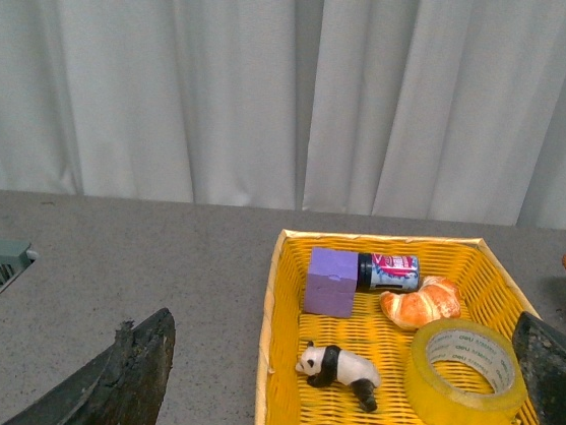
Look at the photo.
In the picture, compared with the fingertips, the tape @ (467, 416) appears lower.
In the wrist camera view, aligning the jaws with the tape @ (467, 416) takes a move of 13.3 centimeters to the right and 23.4 centimeters down.
